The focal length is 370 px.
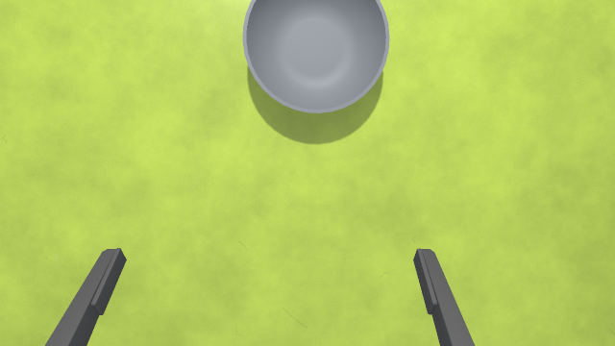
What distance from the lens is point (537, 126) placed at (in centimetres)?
34.5

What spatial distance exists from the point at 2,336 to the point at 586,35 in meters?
0.606

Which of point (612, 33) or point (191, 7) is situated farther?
point (612, 33)

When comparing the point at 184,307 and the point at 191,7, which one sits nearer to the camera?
the point at 191,7

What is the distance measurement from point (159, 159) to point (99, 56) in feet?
0.333

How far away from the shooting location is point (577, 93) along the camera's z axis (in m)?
0.344

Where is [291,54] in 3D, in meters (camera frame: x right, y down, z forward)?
(-0.014, -0.105, 0.324)

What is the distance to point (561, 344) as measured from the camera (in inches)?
14.41

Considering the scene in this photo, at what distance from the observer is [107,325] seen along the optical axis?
0.341 meters

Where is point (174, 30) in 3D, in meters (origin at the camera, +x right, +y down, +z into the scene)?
(-0.116, -0.125, 0.321)

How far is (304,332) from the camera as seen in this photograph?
1.154 ft

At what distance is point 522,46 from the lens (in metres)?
0.338

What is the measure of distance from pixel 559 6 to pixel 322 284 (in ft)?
1.107

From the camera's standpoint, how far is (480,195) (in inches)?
13.71

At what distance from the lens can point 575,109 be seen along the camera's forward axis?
345 mm

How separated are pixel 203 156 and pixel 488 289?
0.300m
